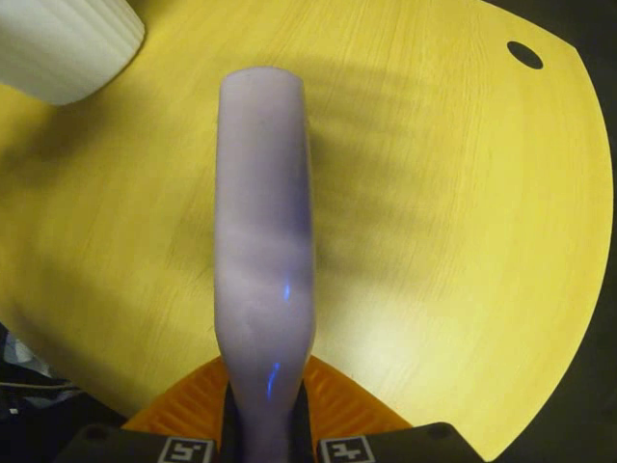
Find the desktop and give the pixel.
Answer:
(431, 222)

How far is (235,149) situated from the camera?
0.103 meters

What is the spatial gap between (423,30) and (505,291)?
0.230 metres

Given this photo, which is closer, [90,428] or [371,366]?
[90,428]

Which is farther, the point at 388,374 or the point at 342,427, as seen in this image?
the point at 388,374

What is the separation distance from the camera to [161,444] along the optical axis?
0.057m

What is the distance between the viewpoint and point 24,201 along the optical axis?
0.190 metres

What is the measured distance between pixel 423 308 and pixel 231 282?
126 millimetres

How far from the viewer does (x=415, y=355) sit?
6.69 inches

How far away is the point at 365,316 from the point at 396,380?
0.180 feet

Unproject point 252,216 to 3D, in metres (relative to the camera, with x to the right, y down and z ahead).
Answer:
(-0.018, -0.006, 0.099)

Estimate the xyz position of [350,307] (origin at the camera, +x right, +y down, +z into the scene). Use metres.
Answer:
(0.025, 0.049, 0.174)

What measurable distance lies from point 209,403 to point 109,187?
0.182 meters

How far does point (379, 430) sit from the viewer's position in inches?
3.05

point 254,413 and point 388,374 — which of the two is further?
point 388,374

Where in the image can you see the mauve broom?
[264, 222]

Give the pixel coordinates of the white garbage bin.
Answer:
(45, 29)

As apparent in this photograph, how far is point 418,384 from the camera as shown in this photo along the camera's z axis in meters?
0.168

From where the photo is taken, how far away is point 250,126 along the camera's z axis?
0.104 m

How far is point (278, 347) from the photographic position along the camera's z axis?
0.308ft
